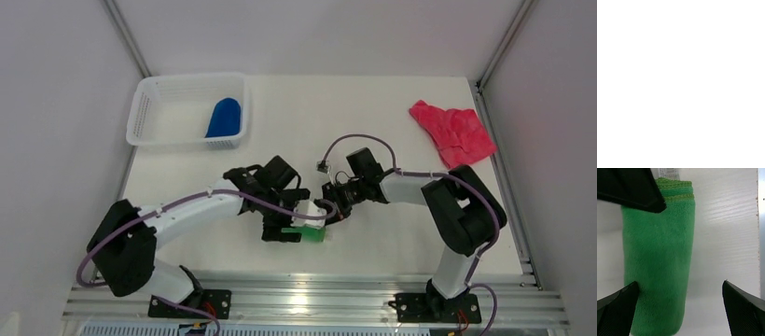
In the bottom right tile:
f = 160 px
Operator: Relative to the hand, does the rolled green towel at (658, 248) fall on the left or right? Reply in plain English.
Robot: Horizontally, the rolled green towel at (658, 248) is offset from the gripper to the left.
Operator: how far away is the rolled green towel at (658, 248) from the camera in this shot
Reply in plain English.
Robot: The rolled green towel at (658, 248) lies at roughly 15.0 cm from the camera.
